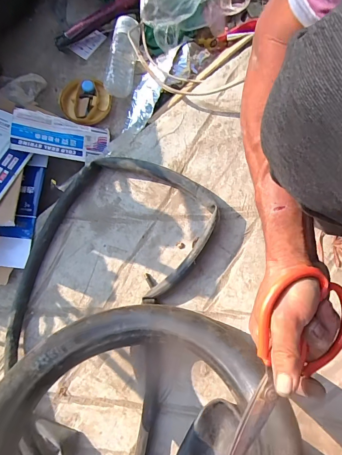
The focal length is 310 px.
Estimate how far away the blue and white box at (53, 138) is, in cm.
72.5
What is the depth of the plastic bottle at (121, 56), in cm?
78.6
